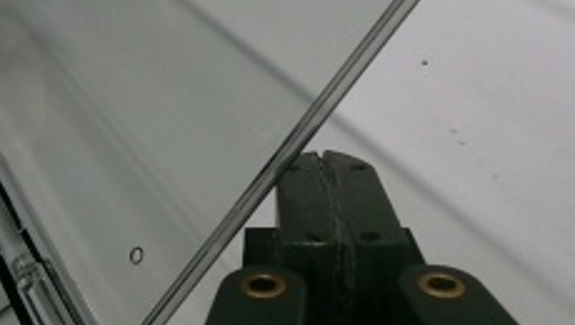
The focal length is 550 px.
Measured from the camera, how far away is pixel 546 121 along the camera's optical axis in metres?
0.17

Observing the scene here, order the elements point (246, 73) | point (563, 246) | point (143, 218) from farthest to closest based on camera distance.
point (246, 73)
point (143, 218)
point (563, 246)

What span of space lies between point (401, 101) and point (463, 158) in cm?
3.0

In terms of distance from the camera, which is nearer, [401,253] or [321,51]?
[401,253]

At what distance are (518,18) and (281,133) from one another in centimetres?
9.6

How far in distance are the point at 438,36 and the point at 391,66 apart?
0.02 metres

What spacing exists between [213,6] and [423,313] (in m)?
0.19

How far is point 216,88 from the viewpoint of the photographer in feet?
0.64

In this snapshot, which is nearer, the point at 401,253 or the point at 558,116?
the point at 401,253

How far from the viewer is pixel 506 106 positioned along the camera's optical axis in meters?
0.17

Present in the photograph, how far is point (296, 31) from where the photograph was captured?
8.13 inches

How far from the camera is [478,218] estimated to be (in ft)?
0.49

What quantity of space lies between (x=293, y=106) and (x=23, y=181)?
9.5 centimetres

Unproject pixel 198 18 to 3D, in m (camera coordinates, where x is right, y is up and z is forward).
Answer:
(-0.036, 0.059, 0.222)

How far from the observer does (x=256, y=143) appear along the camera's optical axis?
17.7 centimetres

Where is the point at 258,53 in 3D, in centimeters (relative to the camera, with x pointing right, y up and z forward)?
(-1.1, 4.1, 20.3)

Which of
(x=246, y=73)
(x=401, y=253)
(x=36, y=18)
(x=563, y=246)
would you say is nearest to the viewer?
(x=401, y=253)

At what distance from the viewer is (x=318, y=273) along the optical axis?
0.08m

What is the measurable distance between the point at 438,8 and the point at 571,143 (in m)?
0.07

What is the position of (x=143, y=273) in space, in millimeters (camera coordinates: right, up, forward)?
(-41, -31, 153)

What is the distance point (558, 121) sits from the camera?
0.17 metres

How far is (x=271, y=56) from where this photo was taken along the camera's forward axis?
20.1 cm

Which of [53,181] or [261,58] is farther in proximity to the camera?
[261,58]
